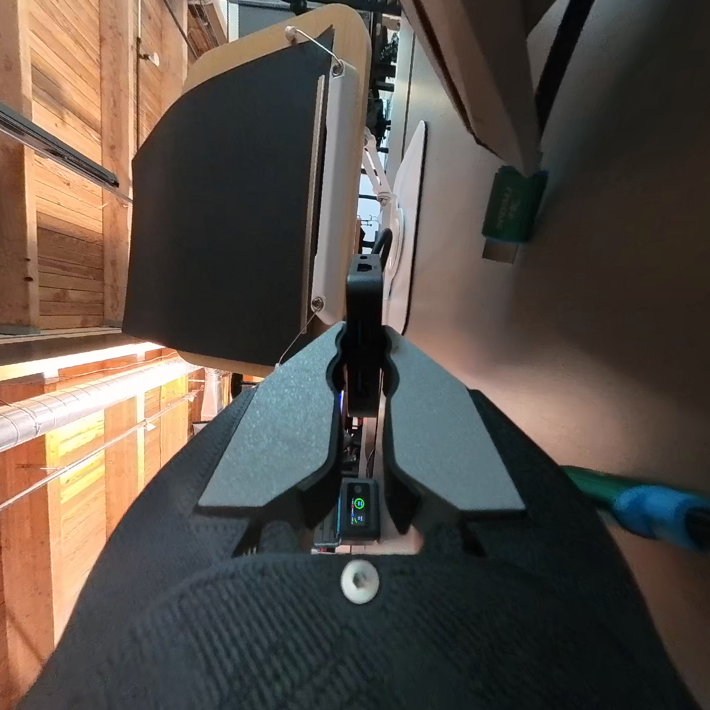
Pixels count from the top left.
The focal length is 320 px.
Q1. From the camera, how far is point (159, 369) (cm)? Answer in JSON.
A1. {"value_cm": 363.0}

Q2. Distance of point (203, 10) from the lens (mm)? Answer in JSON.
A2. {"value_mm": 4907}

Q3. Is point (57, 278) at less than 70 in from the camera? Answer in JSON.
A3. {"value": false}

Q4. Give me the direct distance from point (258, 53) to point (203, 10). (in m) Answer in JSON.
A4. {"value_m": 6.996}

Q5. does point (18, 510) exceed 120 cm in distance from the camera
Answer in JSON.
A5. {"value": true}

